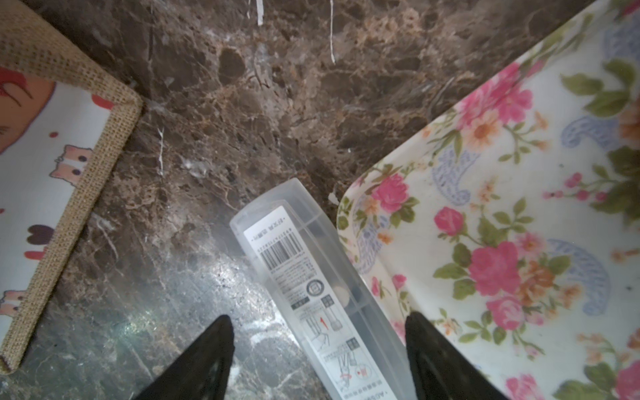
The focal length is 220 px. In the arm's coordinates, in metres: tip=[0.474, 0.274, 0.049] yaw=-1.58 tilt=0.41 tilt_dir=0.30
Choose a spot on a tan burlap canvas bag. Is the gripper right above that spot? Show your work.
Tan burlap canvas bag: at (54, 56)
Going straight down, the gripper lands at: (323, 310)
Offset right in the picture: about -0.115 m
Offset up in the picture: about 0.107 m
Picture right, in the arm's axes = (cos(yaw), sin(yaw)) = (cos(-1.58), sin(-1.58)) = (-0.009, -1.000)
Picture up, in the arm's axes = (-sin(yaw), cos(yaw)) = (1.000, -0.009)
Move = offset right * picture right + offset up * picture up = -0.115 * (-0.009, -1.000) + 0.107 * (1.000, -0.009) = (0.108, 0.114) m
Target = tip + move = (0.474, 0.274) + (0.108, 0.114) = (0.582, 0.388) m
Length of the move = sqrt(0.108^2 + 0.114^2) = 0.157 m
Lined up (within 0.02 m)? 0.157 >= 0.02, so no
